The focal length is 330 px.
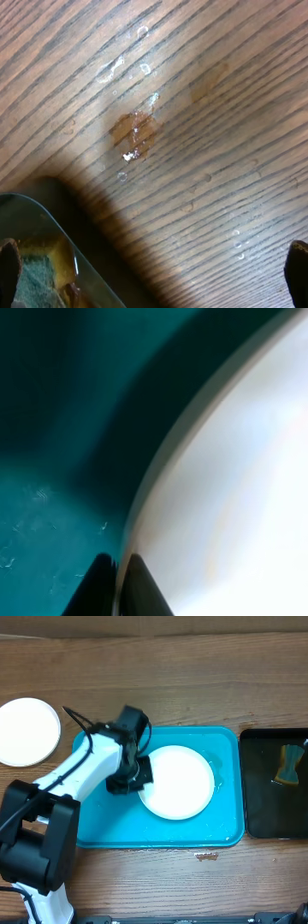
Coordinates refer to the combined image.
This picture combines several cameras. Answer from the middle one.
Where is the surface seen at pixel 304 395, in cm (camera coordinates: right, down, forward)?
(4.2, -1.9, 9.7)

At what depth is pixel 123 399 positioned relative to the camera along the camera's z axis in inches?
3.45

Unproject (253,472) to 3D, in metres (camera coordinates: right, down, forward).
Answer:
(0.031, 0.003, 0.107)

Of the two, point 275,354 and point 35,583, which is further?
point 35,583

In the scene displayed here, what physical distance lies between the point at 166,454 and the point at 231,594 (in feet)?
0.193

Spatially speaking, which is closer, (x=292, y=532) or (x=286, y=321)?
(x=286, y=321)

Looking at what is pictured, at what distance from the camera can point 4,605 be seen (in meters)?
0.113

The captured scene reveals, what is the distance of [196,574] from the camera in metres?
0.113

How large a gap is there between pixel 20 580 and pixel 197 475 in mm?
69

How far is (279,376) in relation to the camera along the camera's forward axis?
92 mm

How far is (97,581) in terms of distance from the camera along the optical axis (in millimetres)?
74

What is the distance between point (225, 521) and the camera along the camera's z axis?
0.365 feet

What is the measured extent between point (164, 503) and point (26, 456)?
0.144 feet

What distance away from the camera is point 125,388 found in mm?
86

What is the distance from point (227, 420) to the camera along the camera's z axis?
0.313ft

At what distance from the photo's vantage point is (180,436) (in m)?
0.096

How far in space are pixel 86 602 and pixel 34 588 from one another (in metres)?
0.055

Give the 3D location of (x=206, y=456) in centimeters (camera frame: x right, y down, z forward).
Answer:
(1.5, -0.2, 10.0)

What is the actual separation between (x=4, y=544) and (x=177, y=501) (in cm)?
5.7

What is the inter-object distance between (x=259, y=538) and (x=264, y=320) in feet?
0.229
